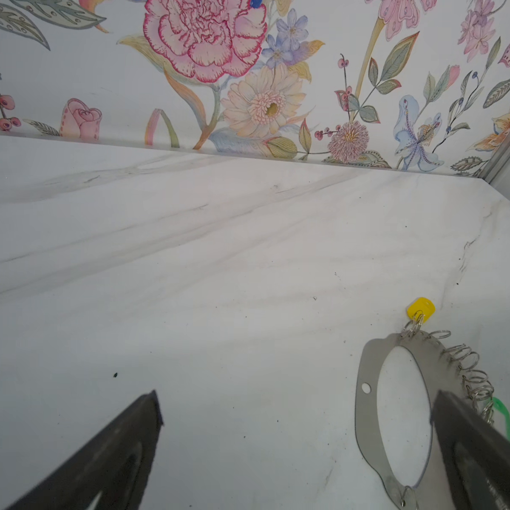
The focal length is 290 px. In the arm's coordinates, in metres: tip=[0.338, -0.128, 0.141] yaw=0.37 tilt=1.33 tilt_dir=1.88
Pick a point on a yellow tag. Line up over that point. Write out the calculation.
Yellow tag: at (422, 307)
Going straight down, the gripper lands at: (237, 504)
Gap right in the image ≈ 0.193 m
Gap up in the image ≈ 0.178 m
Image right, in the arm's axes = (cos(yaw), sin(yaw)) = (cos(0.37), sin(0.37)) = (0.932, 0.362)
Image up, in the arm's axes = (-sin(yaw), cos(yaw)) = (-0.362, 0.932)
Move = gap right * image right + gap up * image up = 0.193 * (0.932, 0.362) + 0.178 * (-0.362, 0.932) = (0.115, 0.236) m
Target = tip + move = (0.338, -0.128) + (0.115, 0.236) = (0.453, 0.108) m
Length of the move = sqrt(0.115^2 + 0.236^2) = 0.263 m
Lined up to begin with (within 0.02 m)? 0.263 >= 0.02, so no
